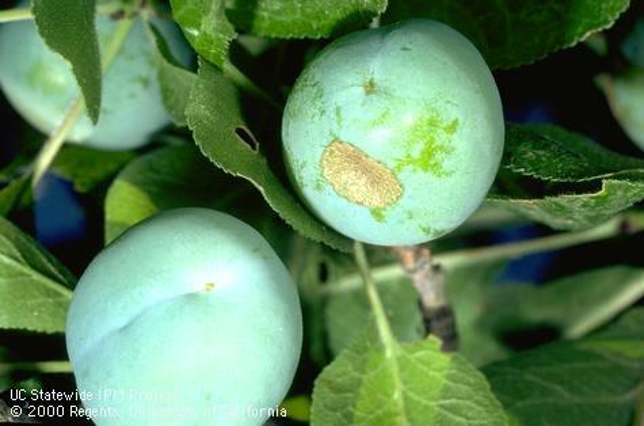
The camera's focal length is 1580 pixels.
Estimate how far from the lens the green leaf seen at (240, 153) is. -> About 0.303 m.
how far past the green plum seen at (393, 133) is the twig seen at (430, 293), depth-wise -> About 0.081 m.
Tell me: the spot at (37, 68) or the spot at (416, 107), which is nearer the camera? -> The spot at (416, 107).
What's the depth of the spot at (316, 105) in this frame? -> About 0.282 m.
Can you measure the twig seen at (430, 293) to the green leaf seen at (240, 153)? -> About 0.074 m.
